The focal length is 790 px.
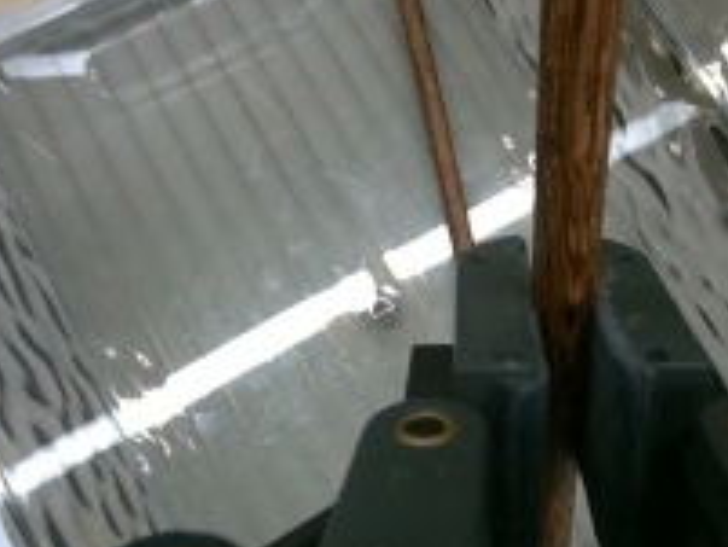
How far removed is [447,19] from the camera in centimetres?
24.1

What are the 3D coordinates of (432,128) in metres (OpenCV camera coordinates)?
(0.021, -0.043, 0.232)

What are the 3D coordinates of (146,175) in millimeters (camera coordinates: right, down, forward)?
(-61, -28, 234)

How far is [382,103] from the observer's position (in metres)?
0.236

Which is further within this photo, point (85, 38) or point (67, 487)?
point (85, 38)

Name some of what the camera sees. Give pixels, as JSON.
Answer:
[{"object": "brown wooden chopstick", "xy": [581, 45]}]

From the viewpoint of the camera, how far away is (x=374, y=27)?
0.242 meters

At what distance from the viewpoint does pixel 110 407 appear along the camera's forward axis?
0.219m

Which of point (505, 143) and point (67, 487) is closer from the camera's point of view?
point (67, 487)

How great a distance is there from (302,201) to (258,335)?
0.040 metres

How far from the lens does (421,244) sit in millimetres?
225

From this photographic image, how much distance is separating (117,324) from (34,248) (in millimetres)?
32

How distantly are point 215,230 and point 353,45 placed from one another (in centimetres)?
7.0

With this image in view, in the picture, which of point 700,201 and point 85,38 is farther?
point 85,38

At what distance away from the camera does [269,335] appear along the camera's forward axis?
8.73 inches

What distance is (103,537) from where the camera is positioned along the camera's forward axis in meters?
0.171

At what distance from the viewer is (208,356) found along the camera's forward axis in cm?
22.1
